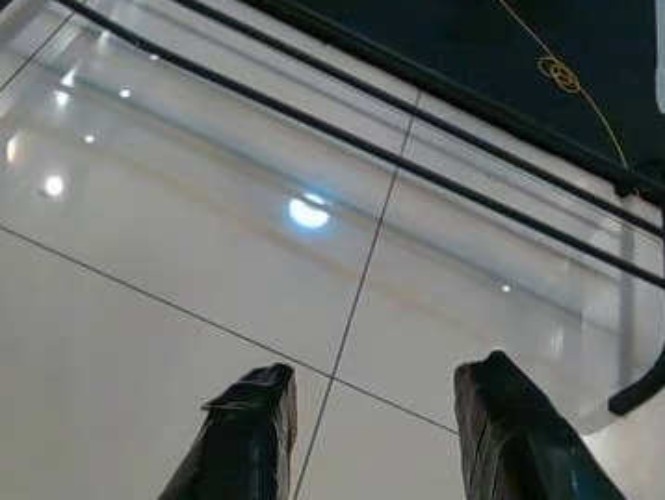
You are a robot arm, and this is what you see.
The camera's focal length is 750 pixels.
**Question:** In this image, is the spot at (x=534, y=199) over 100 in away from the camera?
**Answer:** No

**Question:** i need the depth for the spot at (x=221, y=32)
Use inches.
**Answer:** 45 in

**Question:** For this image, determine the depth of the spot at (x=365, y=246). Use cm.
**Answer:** 100 cm

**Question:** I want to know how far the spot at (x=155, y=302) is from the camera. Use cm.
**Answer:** 84 cm

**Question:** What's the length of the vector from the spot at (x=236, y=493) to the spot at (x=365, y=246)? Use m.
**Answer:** 0.93 m

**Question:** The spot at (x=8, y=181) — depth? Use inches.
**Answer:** 34 in

